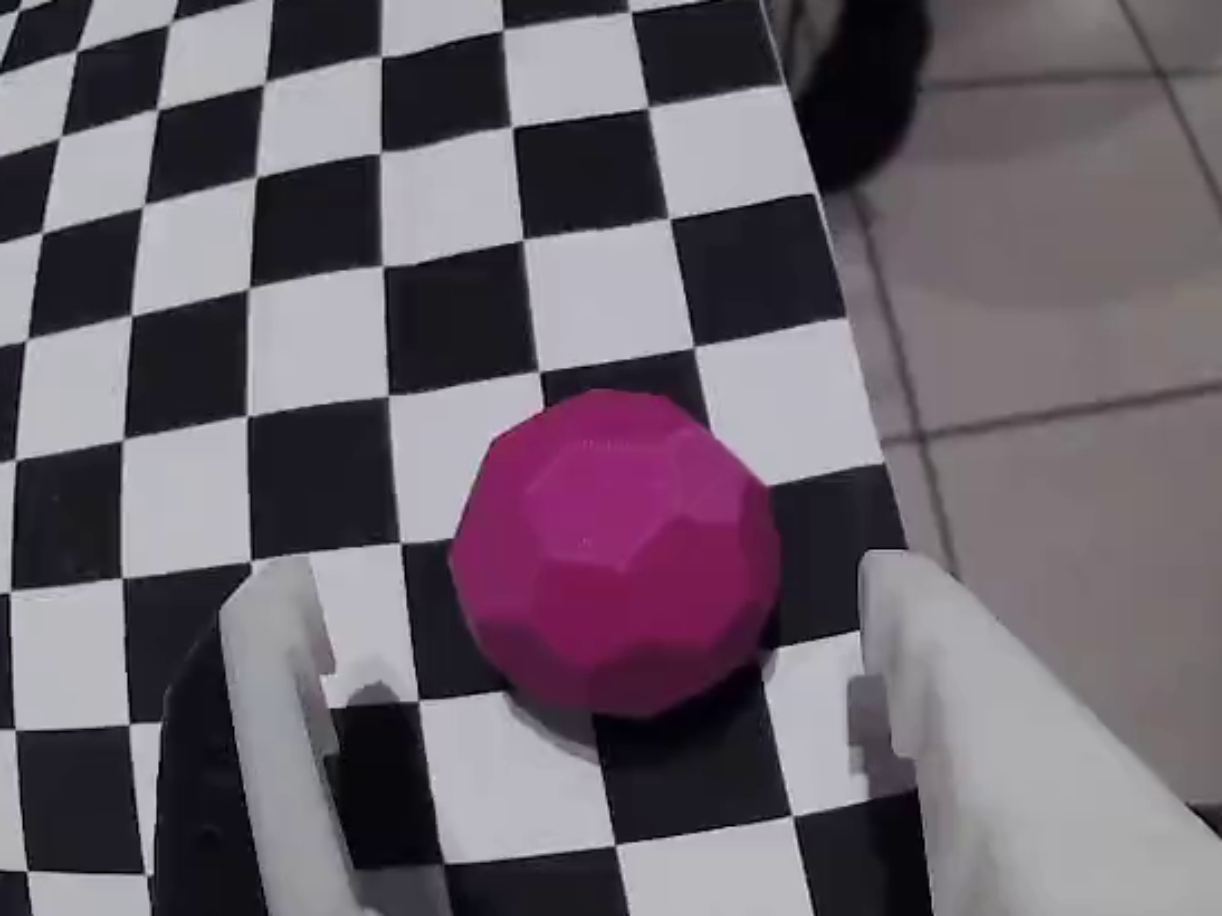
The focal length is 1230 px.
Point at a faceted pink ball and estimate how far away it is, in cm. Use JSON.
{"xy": [615, 566], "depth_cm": 11.1}
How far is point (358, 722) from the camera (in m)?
0.133
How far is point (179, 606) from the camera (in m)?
0.138
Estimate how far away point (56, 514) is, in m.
0.142
